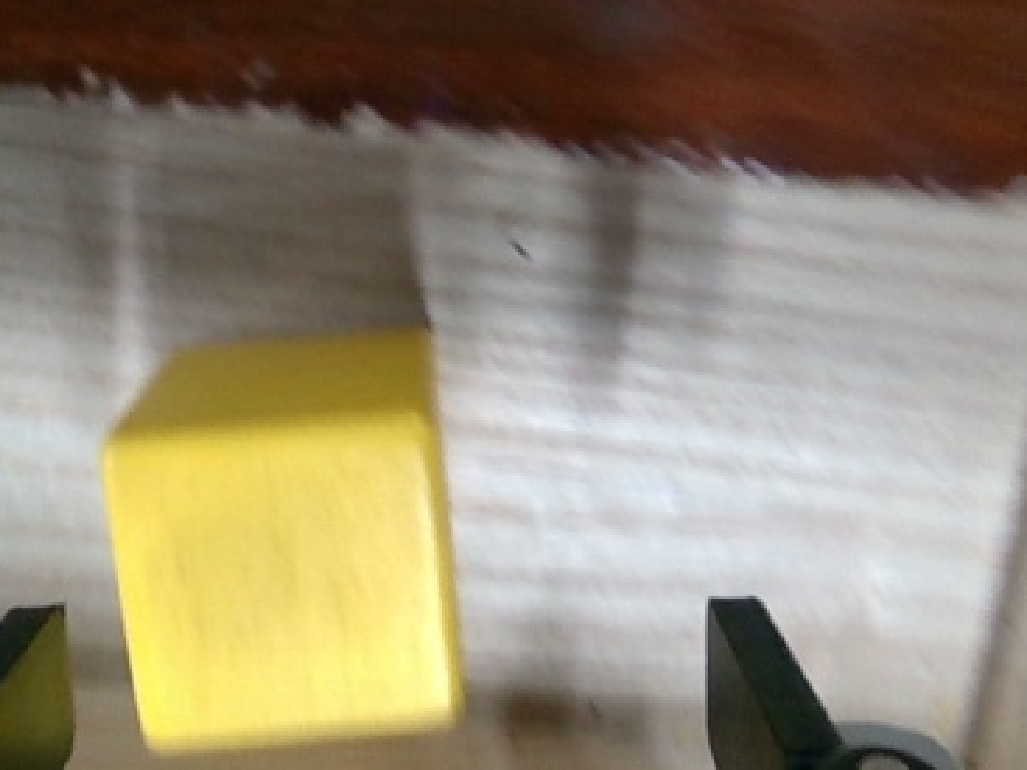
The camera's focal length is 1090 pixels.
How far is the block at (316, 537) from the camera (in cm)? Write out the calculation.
True span ≈ 4.7 cm
Opposite edges: (112, 558), (446, 525)
Span in pixels = √((446 − 112)² + (558 − 525)²) = 336 px
Depth = focal length × true span ÷ span in pixels = 1090 × 4.7 ÷ 336 = 15.2 cm
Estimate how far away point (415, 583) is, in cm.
15.0
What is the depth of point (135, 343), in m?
0.202
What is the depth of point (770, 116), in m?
0.110
